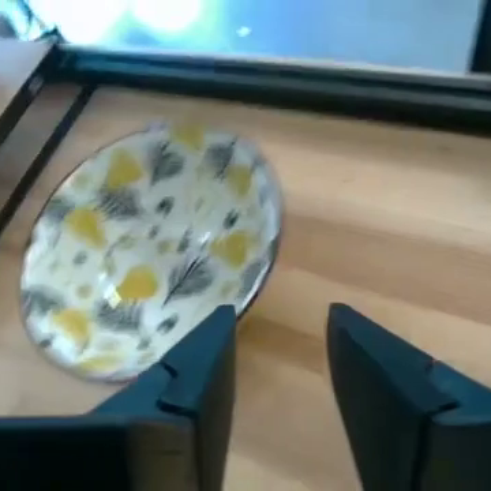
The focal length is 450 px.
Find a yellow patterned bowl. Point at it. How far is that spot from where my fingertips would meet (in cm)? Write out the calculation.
Where the fingertips would meet: at (289, 324), depth ~ 10.9 cm
Yellow patterned bowl: at (152, 250), depth ~ 22.5 cm
Forward = object depth - fingertip depth = 22.5 - 10.9 = 11.6 cm
Right of the fingertips ~ -5.7 cm
Down from the fingertips ~ -1.7 cm
Total distance = sqrt(forward**2 + right**2 + down**2) = sqrt(11.6**2 + (-5.7)**2 + (-1.7)**2) = 13.0 cm
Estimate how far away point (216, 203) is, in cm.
21.8
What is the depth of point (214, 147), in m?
0.210
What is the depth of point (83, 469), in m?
0.037
